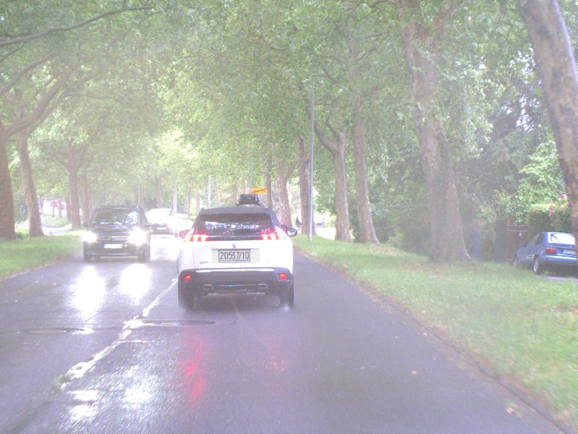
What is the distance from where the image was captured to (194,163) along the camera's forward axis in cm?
2059

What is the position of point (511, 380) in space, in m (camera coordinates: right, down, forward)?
(1.91, 1.40, 12.19)

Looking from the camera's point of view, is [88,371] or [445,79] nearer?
[88,371]

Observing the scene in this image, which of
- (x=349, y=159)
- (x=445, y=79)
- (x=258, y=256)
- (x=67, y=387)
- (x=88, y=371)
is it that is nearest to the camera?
(x=67, y=387)

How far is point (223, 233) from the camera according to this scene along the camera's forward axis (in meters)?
20.7

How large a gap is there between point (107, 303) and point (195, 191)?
10.1ft

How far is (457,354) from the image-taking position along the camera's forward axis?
1493cm

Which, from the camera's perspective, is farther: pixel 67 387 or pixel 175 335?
pixel 175 335

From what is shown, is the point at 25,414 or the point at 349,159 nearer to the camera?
the point at 25,414

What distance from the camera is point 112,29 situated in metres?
49.2

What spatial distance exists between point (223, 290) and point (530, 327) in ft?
18.7

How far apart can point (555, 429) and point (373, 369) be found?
367cm

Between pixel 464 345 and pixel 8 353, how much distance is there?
4.90 m

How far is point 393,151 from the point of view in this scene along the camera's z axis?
5905 cm

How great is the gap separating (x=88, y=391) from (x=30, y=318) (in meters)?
8.37

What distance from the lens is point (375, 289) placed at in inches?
1035

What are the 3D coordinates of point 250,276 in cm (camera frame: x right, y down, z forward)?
(-57, 85, 2055)

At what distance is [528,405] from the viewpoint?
11.2 metres

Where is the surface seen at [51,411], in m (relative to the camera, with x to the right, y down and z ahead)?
(-1.79, 1.45, 10.70)

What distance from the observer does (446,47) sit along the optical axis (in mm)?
33734

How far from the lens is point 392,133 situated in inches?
2312

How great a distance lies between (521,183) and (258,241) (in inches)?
1688

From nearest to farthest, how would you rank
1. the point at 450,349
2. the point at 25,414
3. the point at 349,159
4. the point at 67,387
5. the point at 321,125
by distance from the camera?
1. the point at 25,414
2. the point at 67,387
3. the point at 450,349
4. the point at 349,159
5. the point at 321,125
